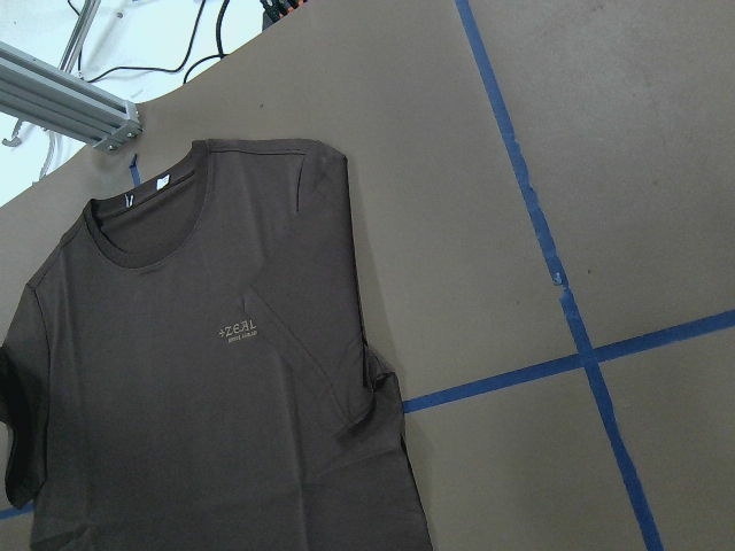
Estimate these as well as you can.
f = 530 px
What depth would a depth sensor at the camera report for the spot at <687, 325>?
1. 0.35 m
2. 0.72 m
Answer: 1. 0.35 m
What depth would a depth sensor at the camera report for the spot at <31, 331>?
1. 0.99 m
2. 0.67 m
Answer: 2. 0.67 m
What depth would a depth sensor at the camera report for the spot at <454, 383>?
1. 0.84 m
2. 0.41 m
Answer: 2. 0.41 m
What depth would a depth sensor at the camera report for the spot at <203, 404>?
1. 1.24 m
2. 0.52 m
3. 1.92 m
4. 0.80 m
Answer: 2. 0.52 m
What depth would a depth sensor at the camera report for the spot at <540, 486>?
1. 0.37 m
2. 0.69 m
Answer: 1. 0.37 m
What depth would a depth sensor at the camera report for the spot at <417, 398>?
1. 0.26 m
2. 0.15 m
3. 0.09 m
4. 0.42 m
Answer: 4. 0.42 m
